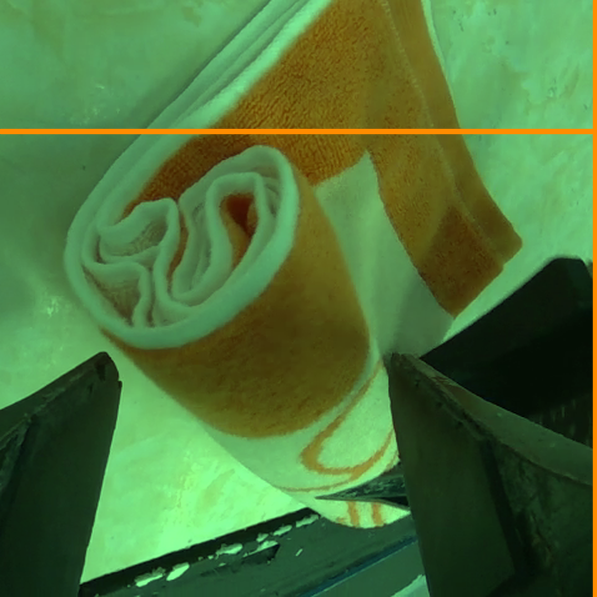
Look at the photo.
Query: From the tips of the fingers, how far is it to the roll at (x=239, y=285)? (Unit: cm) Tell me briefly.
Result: Roughly 3.1 centimeters.
